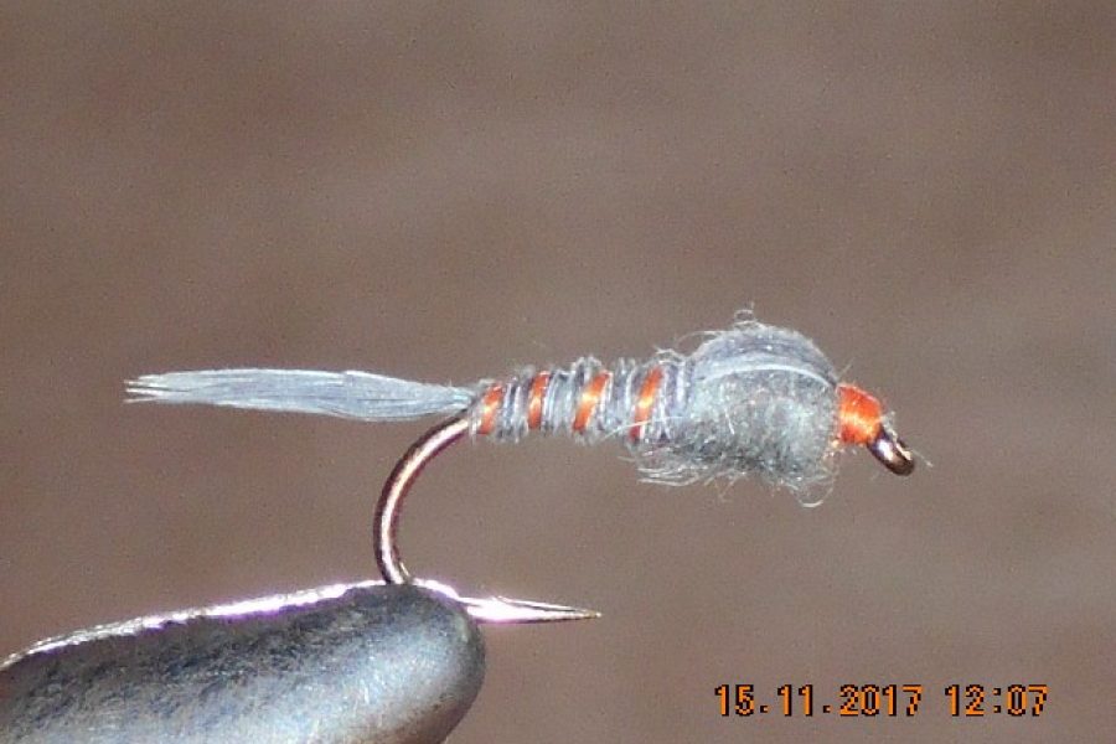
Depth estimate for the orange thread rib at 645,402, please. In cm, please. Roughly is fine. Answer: ~3 centimeters
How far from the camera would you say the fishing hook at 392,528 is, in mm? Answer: ~35 millimeters
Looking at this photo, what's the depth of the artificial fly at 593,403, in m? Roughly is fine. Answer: ~0.03 meters
